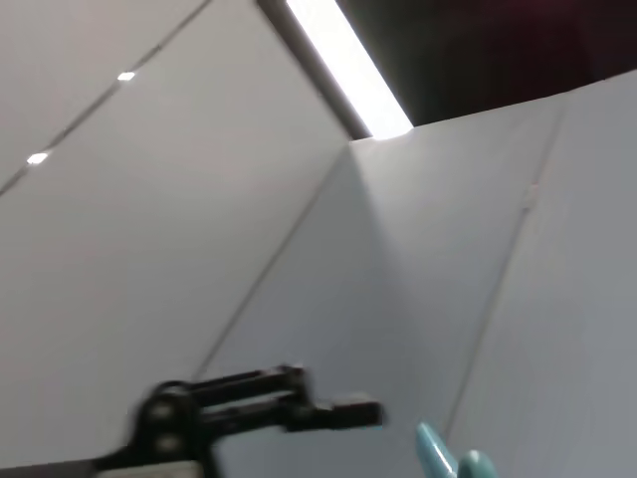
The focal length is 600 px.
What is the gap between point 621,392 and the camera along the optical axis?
53.1 centimetres

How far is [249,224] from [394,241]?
0.274 meters

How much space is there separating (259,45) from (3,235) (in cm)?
55.7

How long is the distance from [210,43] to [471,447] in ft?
2.506

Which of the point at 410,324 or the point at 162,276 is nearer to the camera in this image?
the point at 410,324

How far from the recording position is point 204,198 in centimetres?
98.6

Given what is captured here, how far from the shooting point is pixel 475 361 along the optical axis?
65.4 cm

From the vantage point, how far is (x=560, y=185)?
0.777 meters

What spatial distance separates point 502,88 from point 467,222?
93.73 inches

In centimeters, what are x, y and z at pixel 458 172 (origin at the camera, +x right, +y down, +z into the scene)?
(20.7, -10.5, 93.8)

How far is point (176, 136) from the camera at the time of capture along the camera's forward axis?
96.0 cm

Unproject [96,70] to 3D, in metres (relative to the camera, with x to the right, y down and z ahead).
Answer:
(-0.329, -0.245, 0.875)

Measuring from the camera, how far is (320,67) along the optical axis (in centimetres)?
306.0

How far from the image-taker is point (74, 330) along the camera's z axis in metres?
0.821

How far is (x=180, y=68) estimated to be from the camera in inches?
38.44

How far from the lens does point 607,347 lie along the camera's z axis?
1.874ft

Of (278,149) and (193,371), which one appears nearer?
(193,371)

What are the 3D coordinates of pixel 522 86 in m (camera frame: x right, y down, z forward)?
(0.948, -0.743, 2.925)

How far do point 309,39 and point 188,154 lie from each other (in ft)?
7.136

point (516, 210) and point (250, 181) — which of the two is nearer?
point (516, 210)

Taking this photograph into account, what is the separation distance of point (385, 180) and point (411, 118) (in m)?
2.528

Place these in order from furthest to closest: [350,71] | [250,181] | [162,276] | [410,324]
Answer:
[350,71], [250,181], [162,276], [410,324]

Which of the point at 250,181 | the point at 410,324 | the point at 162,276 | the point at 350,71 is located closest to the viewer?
the point at 410,324
